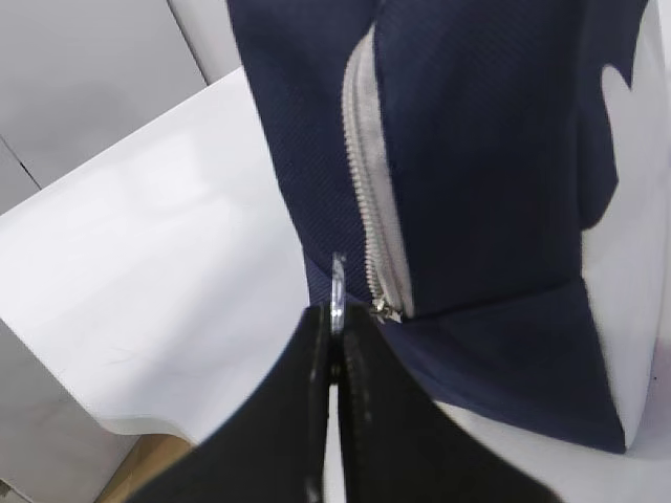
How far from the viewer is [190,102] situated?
0.72 m

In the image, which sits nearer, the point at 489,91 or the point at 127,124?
the point at 489,91

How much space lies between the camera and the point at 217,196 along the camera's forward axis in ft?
1.54

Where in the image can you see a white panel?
[640,263]

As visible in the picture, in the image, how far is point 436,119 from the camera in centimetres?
11.6

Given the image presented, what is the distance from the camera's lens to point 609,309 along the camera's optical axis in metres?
0.16

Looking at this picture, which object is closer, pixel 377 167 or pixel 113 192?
pixel 377 167

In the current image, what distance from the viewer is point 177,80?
1173mm

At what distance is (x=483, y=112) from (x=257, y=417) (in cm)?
8.0

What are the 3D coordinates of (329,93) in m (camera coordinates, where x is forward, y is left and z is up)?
(0.135, 0.002, 0.036)

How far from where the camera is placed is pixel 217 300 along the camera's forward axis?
352 millimetres

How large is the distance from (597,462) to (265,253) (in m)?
0.25

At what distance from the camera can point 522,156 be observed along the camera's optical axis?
121 mm

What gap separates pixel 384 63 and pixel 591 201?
6.8cm

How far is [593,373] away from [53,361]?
0.34m

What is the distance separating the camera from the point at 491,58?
10.9 centimetres

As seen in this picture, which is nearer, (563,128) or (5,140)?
(563,128)

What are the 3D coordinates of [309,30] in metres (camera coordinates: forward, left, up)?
(0.133, 0.007, 0.052)
